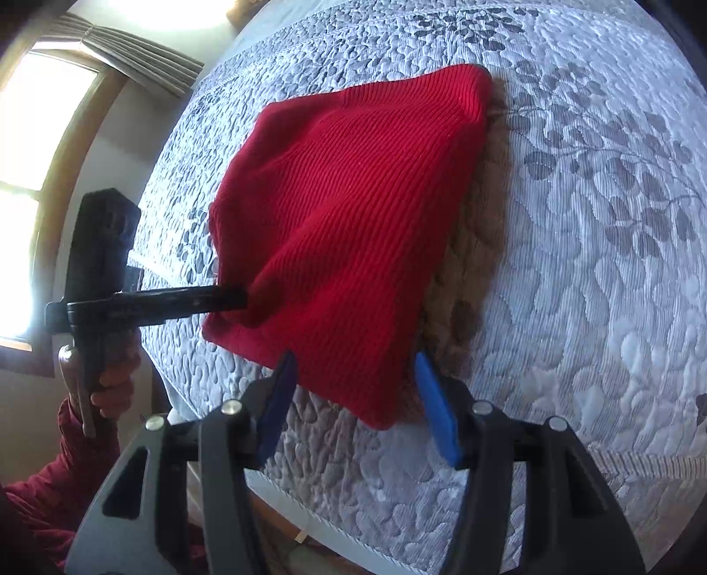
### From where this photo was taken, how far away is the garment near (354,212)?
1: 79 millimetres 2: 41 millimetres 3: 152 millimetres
3

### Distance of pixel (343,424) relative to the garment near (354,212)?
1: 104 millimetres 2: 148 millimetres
2

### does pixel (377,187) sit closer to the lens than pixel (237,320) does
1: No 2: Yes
2

